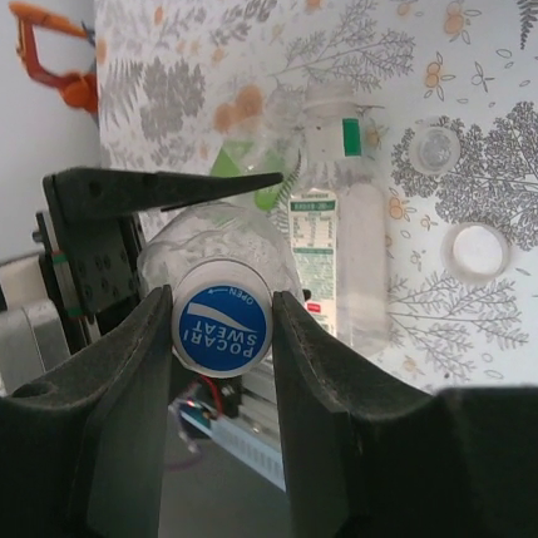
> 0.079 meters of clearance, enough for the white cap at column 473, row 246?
Yes
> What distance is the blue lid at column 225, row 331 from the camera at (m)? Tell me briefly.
The blue lid at column 225, row 331 sits about 0.106 meters away.
